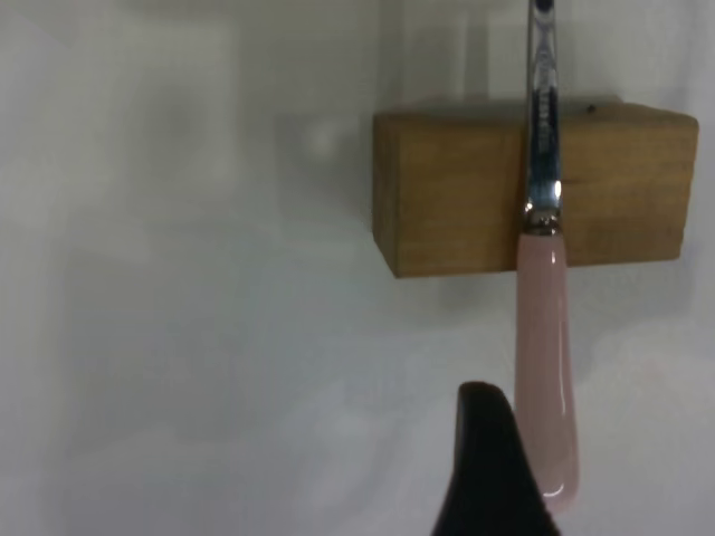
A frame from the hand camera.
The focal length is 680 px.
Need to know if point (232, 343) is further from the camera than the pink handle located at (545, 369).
yep
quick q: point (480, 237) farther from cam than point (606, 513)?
nope
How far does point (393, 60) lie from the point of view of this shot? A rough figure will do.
16 cm
